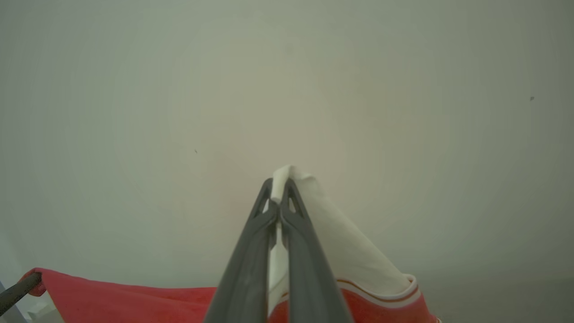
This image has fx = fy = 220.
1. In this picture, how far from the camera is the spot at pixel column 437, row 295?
Its depth is about 27 cm.
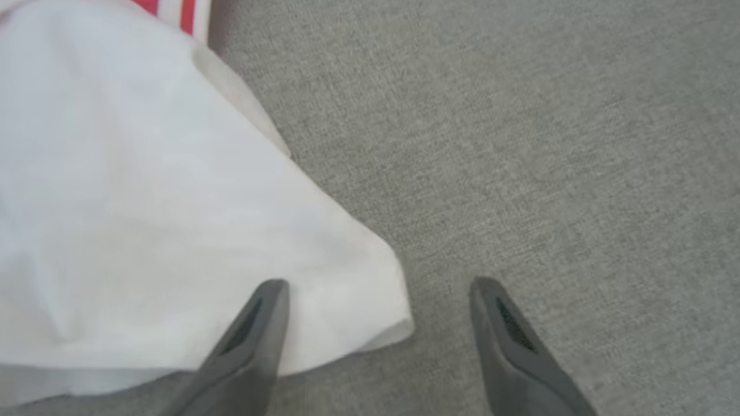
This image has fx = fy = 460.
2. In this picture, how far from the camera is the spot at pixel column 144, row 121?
Its depth is about 10 cm.
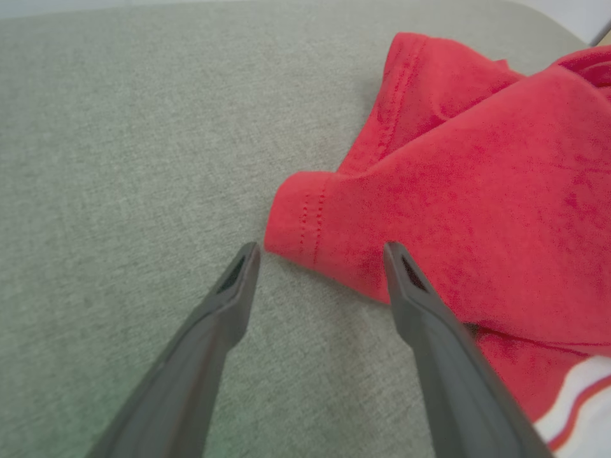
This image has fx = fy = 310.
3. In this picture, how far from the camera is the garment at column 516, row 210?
Its depth is about 11 cm.
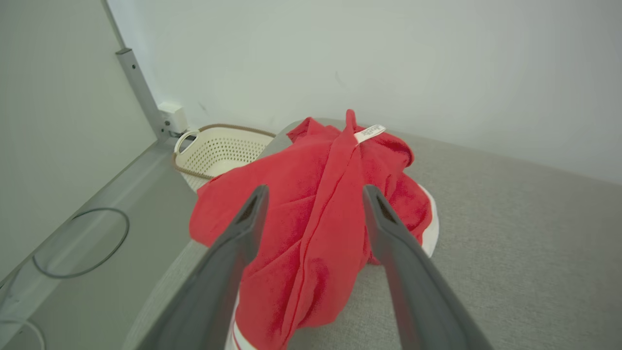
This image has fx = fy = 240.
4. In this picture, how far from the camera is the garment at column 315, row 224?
Its depth is about 18 cm.
